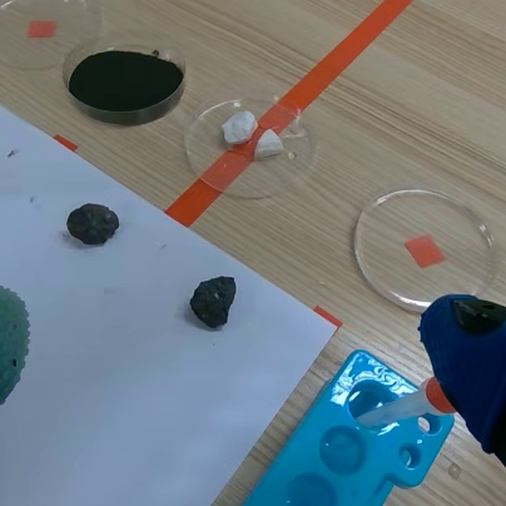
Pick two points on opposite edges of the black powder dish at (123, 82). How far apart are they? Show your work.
True span ≈ 9.3 cm
Edge pixels: (64, 72), (184, 87)
Apparent span = √((184 - 64)² + (87 - 72)²) = 121 px
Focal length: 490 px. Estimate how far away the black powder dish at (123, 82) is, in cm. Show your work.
Distance from the camera = focal length × true span / apparent span = 490 × 9.3 / 121 = 37.7 cm
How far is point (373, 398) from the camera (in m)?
0.26
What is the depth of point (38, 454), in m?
0.25
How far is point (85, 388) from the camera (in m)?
0.27
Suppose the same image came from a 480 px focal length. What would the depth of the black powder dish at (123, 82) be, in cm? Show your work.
Distance from the camera = focal length × true span / apparent span = 480 × 9.3 / 121 = 36.9 cm
